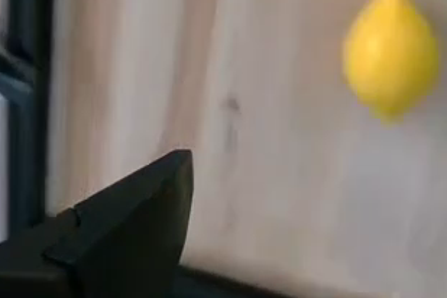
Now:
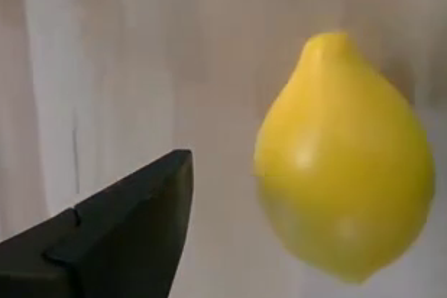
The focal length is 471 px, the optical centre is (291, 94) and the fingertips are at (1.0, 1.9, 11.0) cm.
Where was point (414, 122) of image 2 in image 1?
[433, 35]
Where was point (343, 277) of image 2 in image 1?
[384, 112]
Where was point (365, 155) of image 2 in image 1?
[406, 50]
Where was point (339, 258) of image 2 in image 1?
[383, 102]
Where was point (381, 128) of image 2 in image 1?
[416, 37]
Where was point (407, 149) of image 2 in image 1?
[428, 50]
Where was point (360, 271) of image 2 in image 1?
[393, 110]
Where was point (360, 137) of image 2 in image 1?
[405, 40]
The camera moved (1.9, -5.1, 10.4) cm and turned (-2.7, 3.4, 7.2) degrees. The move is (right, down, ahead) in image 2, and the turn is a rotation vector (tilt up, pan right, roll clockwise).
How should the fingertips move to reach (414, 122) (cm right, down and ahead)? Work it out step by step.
Match in image 1: (433, 35)
Lens distortion: small
With the camera's turn undone = (433, 35) rotated by (2.7, -3.4, -7.2) degrees = (394, -2)
Disparity in y = -2 - 122 = -124 px
Pixels from centre = -2 - 94 = -96 px
Depth = (focal length × move down - pixels from centre × move ahead) / disparity = (471 × (-5.1) - (-96) × 10.4) / (-124) = (-2402.1 - (-998.4)) / (-124) = -1403.7 / (-124) = 11.3 cm
Right of the camera = (x - centre x) × depth / focal length = (414 - 291) × 11.3 / 471 = 3.0 cm
Down from the camera = (y - centre y) × depth / focal length = (122 - 94) × 11.3 / 471 = 0.7 cm
From the fingertips = (right, down, depth) - fingertips = (3.0, 0.7, 11.3) - (1.0, 1.9, 11.0) = (2.0, -1.2, 0.3) cm
Would the fingertips close on that exact spot? maybe
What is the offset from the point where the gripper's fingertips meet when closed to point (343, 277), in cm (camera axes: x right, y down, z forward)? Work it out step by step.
Match in image 1: (384, 112)
Lens distortion: small
With the camera's turn undone = (384, 112) rotated by (2.7, -3.4, -7.2) degrees = (355, 80)
Disparity in y = 80 - 277 = -197 px
Pixels from centre = 80 - 94 = -14 px
Depth = (focal length × move down - pixels from centre × move ahead) / disparity = (471 × (-5.1) - (-14) × 10.4) / (-197) = (-2402.1 - (-145.6)) / (-197) = -2256.5 / (-197) = 11.5 cm
Right of the camera = (x - centre x) × depth / focal length = (343 - 291) × 11.5 / 471 = 1.3 cm
Down from the camera = (y - centre y) × depth / focal length = (277 - 94) × 11.5 / 471 = 4.5 cm
From the fingertips = (right, down, depth) - fingertips = (1.3, 4.5, 11.5) - (1.0, 1.9, 11.0) = (0.3, 2.6, 0.5) cm
Would the fingertips close on that exact spot? no
